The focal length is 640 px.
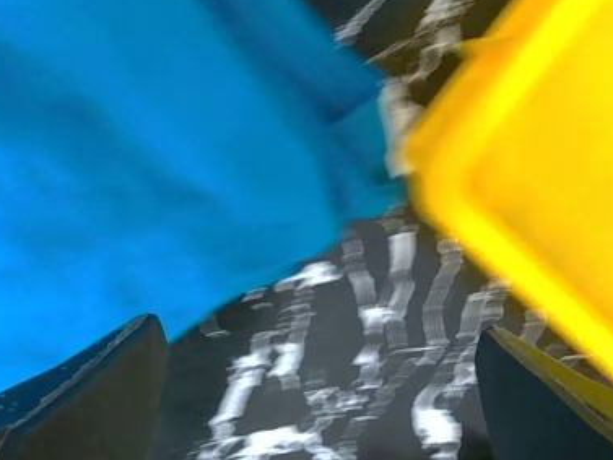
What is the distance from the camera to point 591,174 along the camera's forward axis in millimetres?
290

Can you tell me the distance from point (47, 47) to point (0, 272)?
0.068 m

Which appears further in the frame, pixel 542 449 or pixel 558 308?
pixel 558 308

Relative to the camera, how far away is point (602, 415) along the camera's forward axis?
89 millimetres

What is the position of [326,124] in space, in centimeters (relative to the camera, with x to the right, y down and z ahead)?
(0.7, -3.7, 22.8)

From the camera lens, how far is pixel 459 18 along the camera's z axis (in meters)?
0.257

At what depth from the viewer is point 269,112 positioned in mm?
205

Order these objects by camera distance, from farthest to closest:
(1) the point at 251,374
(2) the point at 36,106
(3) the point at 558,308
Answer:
(1) the point at 251,374 > (3) the point at 558,308 > (2) the point at 36,106

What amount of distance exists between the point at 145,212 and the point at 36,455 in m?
0.127

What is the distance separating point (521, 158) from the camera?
0.278 meters

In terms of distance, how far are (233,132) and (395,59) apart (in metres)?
0.085

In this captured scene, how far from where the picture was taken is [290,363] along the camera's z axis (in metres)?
0.272

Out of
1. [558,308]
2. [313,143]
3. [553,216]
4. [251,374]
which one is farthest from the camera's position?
[553,216]

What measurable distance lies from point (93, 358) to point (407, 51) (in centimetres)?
18.4

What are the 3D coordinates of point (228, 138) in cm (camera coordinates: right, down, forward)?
(-2.4, -2.9, 20.3)

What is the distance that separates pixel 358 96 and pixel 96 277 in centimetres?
11.7

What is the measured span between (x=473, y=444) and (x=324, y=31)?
0.210 m

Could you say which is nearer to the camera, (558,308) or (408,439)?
(558,308)

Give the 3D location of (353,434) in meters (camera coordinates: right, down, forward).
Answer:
(0.022, 0.095, 0.291)

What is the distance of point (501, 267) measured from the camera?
0.233m

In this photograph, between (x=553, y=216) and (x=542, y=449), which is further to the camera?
(x=553, y=216)

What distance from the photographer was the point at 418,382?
0.294 meters

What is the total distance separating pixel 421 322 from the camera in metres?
0.286
